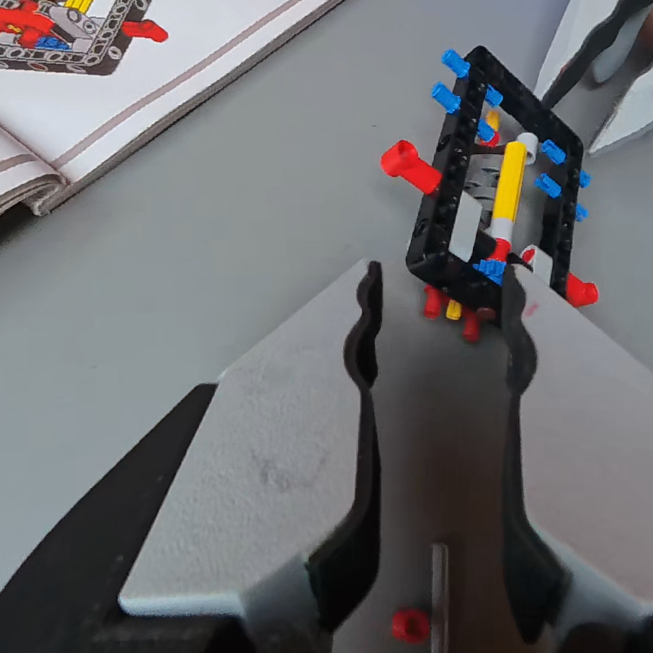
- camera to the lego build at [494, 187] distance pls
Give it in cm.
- The camera is 17.8 centimeters from the lego build at [494, 187].
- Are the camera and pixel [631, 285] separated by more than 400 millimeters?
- No.
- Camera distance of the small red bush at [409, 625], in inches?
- The depth is 5.7 inches.
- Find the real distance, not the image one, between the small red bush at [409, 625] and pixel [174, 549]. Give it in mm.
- Around 94 millimeters.
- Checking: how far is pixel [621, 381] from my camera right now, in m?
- Somewhere near 0.086 meters.
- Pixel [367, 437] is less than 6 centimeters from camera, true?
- No.
